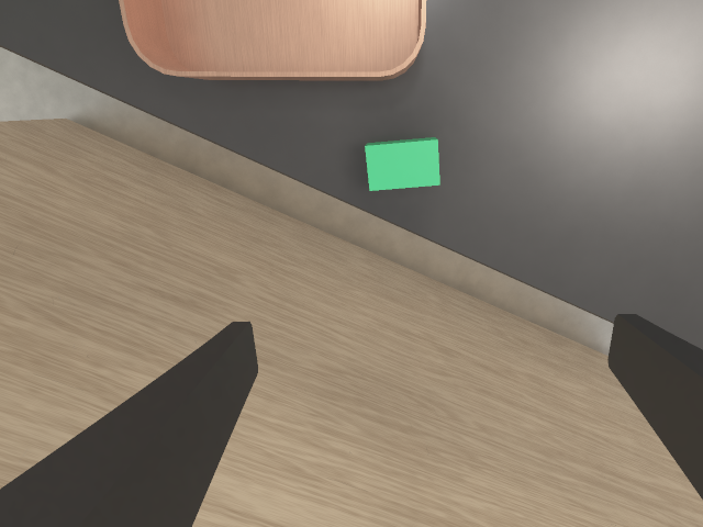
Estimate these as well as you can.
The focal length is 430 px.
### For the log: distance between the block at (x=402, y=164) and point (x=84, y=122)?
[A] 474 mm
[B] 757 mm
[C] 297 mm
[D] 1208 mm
D

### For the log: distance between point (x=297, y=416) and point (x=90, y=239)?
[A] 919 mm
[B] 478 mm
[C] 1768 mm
B

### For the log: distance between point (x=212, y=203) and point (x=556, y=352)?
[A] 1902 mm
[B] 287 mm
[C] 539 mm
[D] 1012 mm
D

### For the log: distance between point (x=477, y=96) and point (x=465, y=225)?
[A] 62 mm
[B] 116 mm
B

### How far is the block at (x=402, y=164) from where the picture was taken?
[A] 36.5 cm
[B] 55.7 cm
A

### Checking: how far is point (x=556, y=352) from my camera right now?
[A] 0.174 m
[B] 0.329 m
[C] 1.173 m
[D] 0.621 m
C

